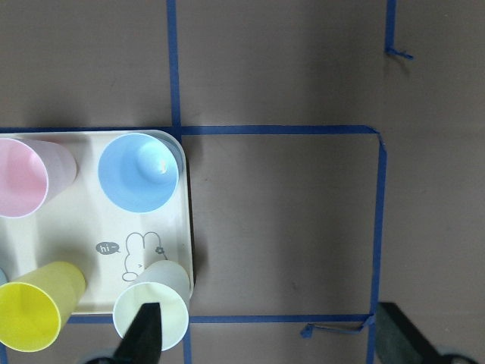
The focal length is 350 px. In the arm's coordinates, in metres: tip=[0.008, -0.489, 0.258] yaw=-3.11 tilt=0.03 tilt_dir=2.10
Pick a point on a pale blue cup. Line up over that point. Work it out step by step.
Pale blue cup: pixel (137, 166)
Where the gripper would land: (253, 200)
Gap right in the picture ≈ -0.135 m
Gap up in the picture ≈ 0.045 m
Picture right, in the arm's axes = (cos(yaw), sin(yaw)) = (cos(-3.11), sin(-3.11)) = (-1.000, -0.032)
Picture up, in the arm's axes = (-sin(yaw), cos(yaw)) = (0.032, -1.000)
Move = gap right × picture right + gap up × picture up = -0.135 × (-1.000, -0.032) + 0.045 × (0.032, -1.000) = (0.136, -0.041) m
Goal = tip + move = (0.008, -0.489) + (0.136, -0.041) = (0.144, -0.530) m
Distance to move = √(0.136² + (-0.041)²) = 0.142 m
Lined up before the move (within 0.02 m)? 0.142 ≥ 0.02, so no
